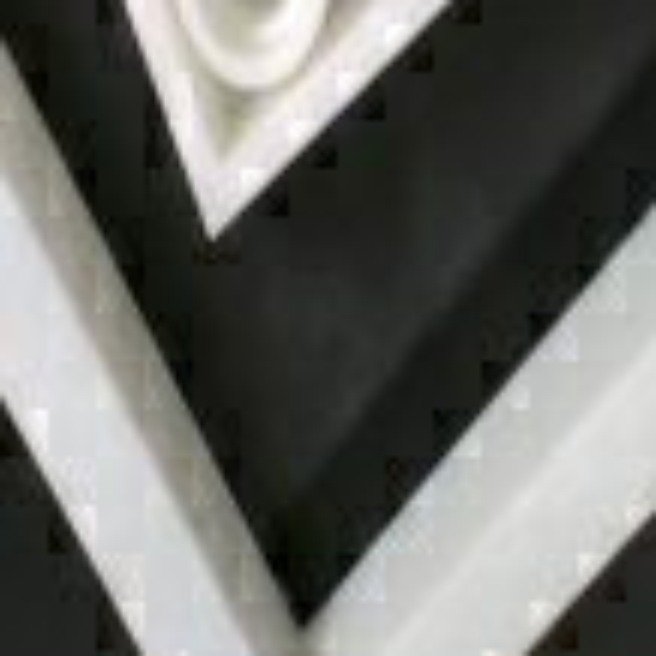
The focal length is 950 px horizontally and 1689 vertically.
The depth of pixel (538, 352) is 22.8 cm.
Ranking pixel (33, 574) and pixel (81, 484) by depth, the farther comes out as pixel (33, 574).
Seen from the camera, pixel (21, 195) lies at a depth of 19.4 cm.
The depth of pixel (141, 33) is 18.3 cm.
Going straight from pixel (478, 147) to pixel (21, 195) covers 10.2 cm.
Judging by eye, pixel (478, 147) is 22.1 cm from the camera.
The camera sees pixel (508, 171) at a depth of 22.2 cm.
